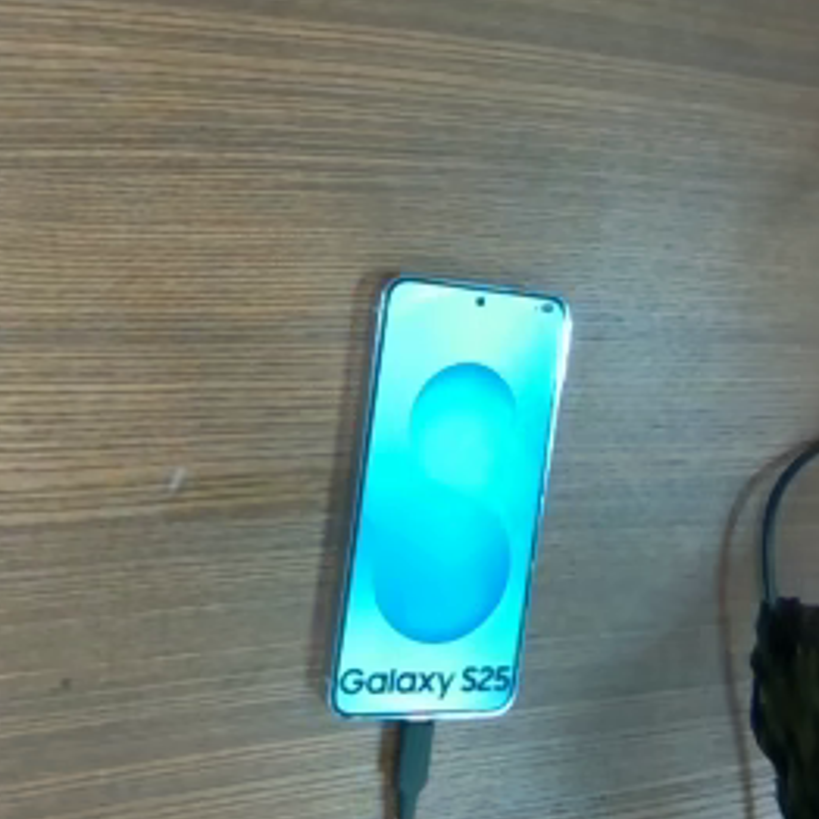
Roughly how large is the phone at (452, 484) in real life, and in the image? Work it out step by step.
True size ~ 14.6 cm
Opposite edges: (421, 718), (479, 284)
Size in pixels = sqrt((479 - 421)**2 + (718 - 284)**2) = 438 px
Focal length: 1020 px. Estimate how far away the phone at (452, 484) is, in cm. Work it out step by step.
Depth = focal length * true size / size in pixels = 1020 * 14.6 / 438 = 34.0 cm
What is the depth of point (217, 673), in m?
0.32
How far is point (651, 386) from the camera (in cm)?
37.3
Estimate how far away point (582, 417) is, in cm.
36.4
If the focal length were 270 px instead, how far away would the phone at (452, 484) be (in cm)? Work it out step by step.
Depth = focal length * true size / size in pixels = 270 * 14.6 / 438 = 9.0 cm
